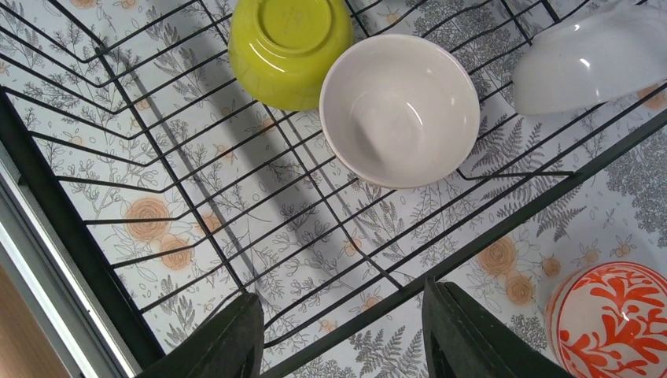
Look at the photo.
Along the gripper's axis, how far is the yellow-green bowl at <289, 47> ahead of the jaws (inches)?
About 8.0 in.

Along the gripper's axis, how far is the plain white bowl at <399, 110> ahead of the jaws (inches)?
About 8.9 in.

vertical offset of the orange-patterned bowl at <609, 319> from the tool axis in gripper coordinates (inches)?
6.7 in down.

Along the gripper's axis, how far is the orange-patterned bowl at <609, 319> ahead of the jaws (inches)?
About 6.5 in.

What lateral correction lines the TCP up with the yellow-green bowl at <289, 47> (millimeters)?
42 mm left.

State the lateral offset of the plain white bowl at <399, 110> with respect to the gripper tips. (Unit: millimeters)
48 mm right.

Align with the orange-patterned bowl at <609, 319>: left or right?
Right.

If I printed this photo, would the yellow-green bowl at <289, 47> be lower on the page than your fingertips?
No.

